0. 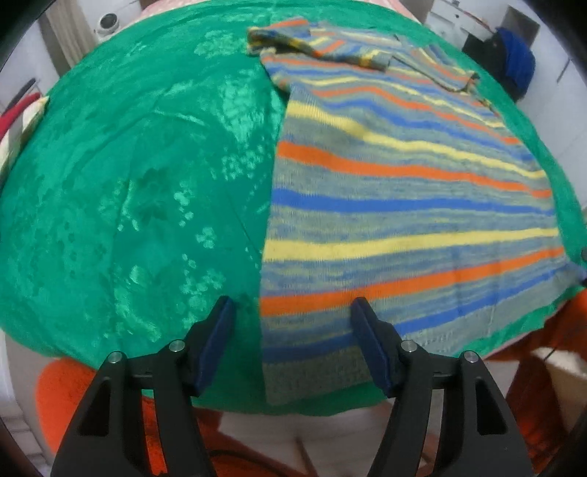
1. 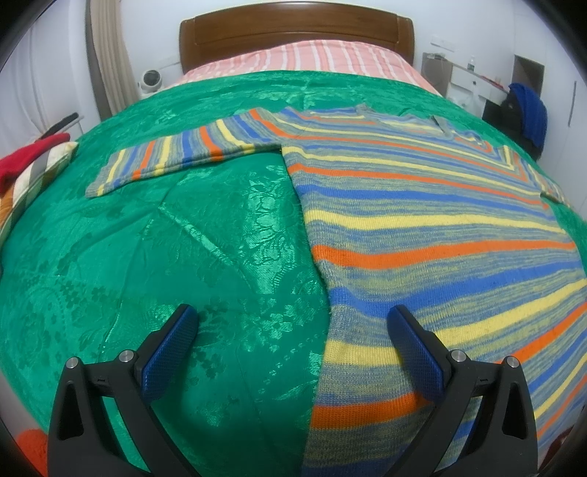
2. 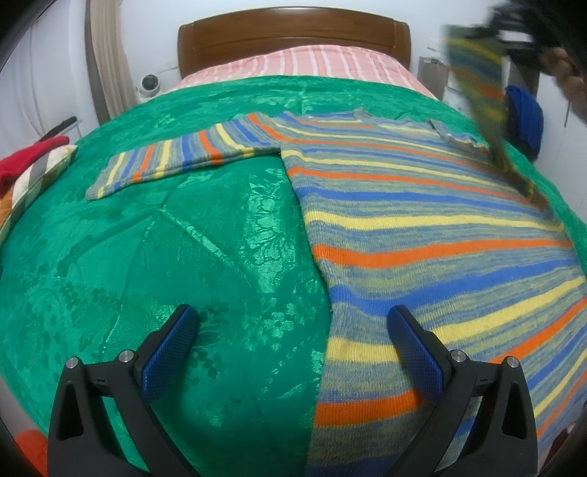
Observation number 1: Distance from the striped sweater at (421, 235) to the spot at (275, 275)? roughly 9.1 cm
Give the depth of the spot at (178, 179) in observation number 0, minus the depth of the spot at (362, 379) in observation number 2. 5.0 cm
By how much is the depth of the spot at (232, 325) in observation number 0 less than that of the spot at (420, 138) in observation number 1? 15.0 cm
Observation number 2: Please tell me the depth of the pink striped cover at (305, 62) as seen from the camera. roughly 100.7 cm
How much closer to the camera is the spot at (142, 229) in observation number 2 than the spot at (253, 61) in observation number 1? 93.1 cm
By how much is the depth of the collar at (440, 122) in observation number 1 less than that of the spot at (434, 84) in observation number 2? 83.3 cm
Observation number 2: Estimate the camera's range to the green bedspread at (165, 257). roughly 11.7 cm
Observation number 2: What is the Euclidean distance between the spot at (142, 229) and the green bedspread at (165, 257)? roughly 3.8 cm
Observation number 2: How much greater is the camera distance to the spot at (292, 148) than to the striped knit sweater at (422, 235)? roughly 7.6 cm
